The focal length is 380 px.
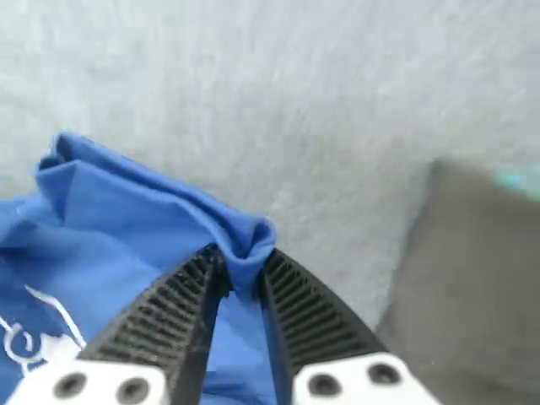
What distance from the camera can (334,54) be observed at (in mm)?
256

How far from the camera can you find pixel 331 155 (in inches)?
10.29

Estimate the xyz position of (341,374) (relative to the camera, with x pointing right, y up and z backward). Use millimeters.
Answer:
(15, -34, -75)

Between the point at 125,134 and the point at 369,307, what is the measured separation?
0.206 metres

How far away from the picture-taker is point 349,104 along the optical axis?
0.848 feet

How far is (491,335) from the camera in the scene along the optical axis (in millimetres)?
266

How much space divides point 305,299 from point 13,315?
0.757 ft

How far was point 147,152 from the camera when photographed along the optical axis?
0.854 feet

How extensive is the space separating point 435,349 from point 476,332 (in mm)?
30

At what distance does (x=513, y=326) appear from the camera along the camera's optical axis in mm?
265

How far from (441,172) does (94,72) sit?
24.3 cm

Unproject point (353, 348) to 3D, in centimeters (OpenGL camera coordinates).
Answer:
(2.0, -3.4, -8.7)

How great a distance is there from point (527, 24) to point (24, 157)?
35.1cm

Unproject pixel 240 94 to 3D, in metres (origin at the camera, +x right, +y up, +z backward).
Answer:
(-0.017, 0.070, -0.257)

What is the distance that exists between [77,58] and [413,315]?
0.288 meters

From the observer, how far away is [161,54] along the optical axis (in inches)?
10.03

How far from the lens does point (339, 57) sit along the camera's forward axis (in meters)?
0.256

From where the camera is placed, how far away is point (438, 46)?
25.6 cm
